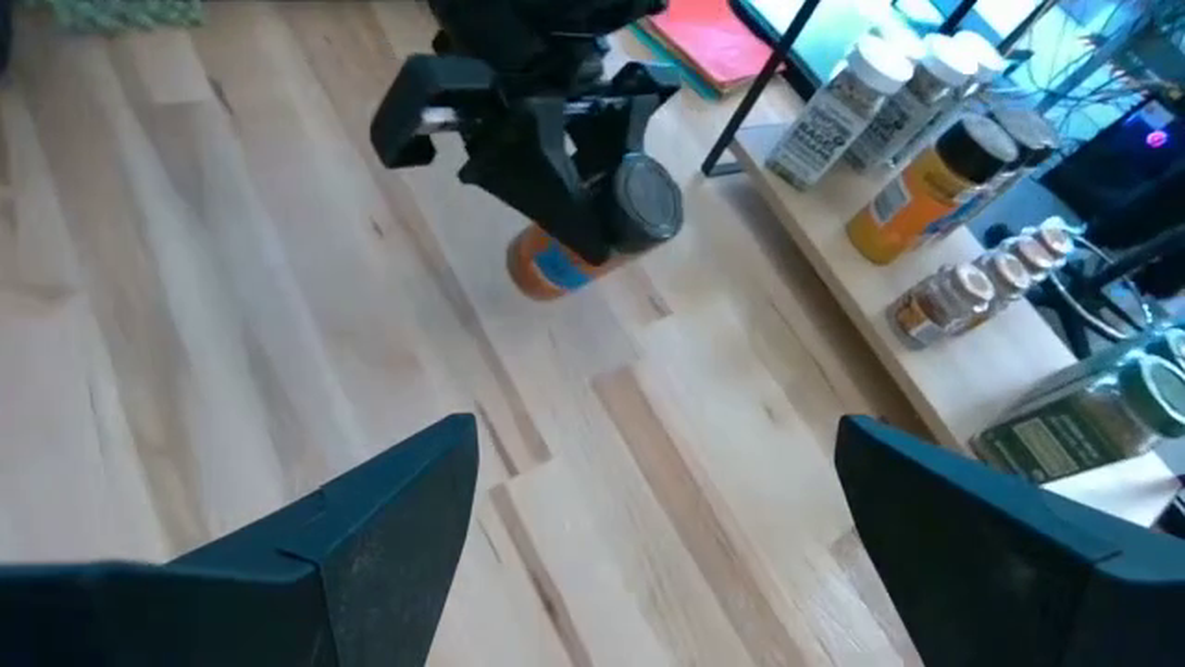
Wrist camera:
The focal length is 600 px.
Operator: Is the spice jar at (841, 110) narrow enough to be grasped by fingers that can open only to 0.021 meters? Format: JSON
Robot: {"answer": false}
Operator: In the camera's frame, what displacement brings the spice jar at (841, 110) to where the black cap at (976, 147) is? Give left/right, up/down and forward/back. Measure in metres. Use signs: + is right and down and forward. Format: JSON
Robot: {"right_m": 0.073, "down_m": 0.036, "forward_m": -0.034}
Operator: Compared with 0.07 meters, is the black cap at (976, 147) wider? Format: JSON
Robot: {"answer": false}
